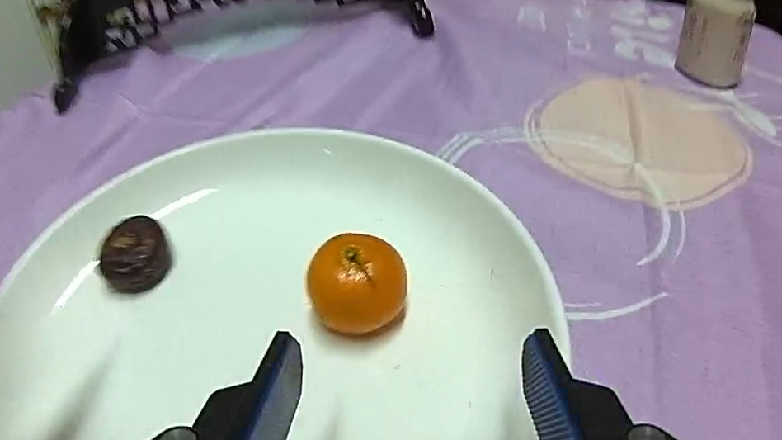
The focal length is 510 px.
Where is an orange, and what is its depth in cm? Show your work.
Location: (355, 272)
Edges: (306, 283), (406, 283)
Size in pixels = 406 − 306 = 100 px
True size ≈ 3.9 cm
Distance from the camera = focal length × true size / size in pixels = 510 × 3.9 / 100 = 19.9 cm
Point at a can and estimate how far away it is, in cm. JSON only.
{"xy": [718, 19], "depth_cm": 34.5}
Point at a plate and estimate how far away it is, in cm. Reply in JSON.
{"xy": [411, 422], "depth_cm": 17.4}
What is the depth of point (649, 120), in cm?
33.0
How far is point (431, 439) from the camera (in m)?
0.17
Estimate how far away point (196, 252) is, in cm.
24.1
